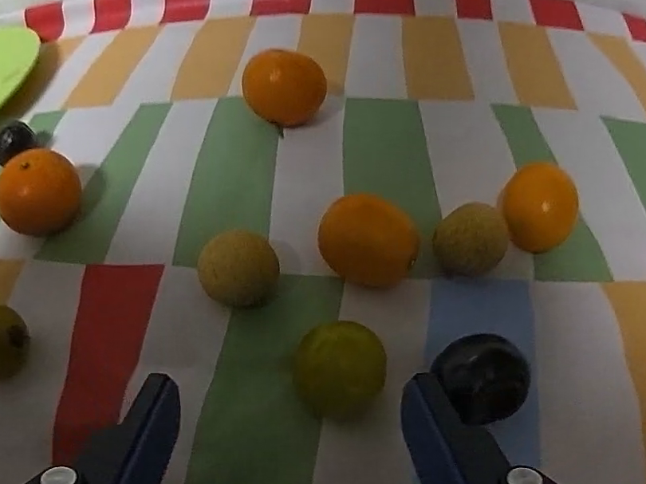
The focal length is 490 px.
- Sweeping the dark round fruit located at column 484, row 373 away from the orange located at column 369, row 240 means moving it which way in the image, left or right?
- right
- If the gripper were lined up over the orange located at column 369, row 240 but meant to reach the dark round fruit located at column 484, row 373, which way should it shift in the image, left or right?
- right
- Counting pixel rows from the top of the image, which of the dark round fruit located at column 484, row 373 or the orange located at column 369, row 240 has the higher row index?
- the dark round fruit
